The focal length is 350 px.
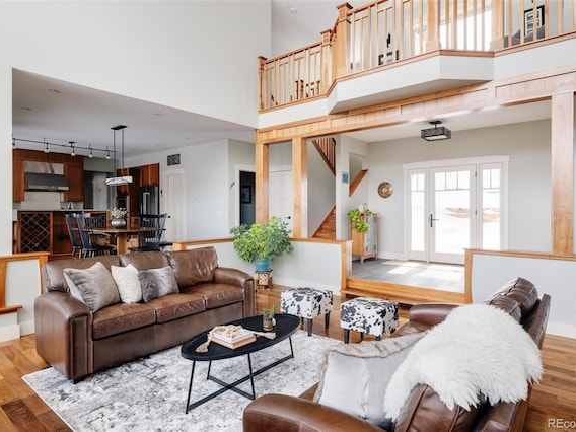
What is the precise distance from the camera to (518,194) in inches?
262

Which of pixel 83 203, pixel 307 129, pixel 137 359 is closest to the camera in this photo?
pixel 137 359

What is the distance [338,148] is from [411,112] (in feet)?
8.91

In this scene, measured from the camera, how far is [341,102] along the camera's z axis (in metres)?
4.81

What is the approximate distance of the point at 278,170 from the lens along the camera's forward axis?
7993mm

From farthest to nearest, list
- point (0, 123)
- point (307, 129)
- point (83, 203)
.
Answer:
point (83, 203) > point (307, 129) > point (0, 123)

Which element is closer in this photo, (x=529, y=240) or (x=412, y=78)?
(x=412, y=78)

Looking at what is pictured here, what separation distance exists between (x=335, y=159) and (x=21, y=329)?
6.39m

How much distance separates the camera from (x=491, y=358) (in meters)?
1.03

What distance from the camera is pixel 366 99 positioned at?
15.3ft

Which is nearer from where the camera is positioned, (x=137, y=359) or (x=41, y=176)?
(x=137, y=359)

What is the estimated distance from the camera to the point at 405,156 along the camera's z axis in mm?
8046

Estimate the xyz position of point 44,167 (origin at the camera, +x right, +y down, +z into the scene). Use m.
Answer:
(-6.31, -1.25, 8.96)

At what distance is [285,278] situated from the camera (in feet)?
19.8

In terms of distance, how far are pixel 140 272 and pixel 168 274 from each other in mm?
285

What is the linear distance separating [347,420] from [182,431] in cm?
137

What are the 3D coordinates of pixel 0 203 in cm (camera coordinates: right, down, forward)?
(-298, -13, 359)

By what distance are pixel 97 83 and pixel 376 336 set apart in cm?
426

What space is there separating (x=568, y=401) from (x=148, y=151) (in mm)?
9249

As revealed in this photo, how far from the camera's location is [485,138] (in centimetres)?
703

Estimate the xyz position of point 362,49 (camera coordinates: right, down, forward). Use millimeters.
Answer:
(957, -2140, 4427)

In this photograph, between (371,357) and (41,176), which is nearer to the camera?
(371,357)

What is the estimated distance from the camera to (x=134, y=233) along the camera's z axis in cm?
564
